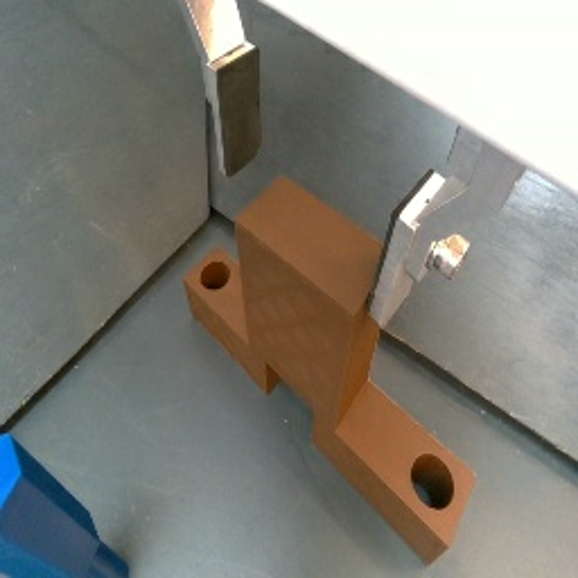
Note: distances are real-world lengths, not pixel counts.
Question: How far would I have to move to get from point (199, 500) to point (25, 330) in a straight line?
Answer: Approximately 5.0 inches

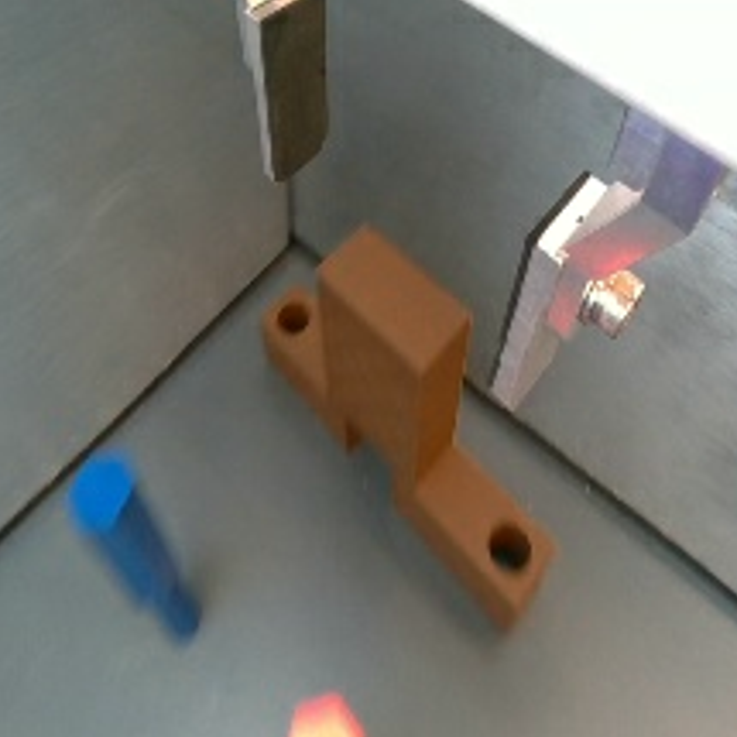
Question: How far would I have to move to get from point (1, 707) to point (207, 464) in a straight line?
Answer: Approximately 4.8 inches

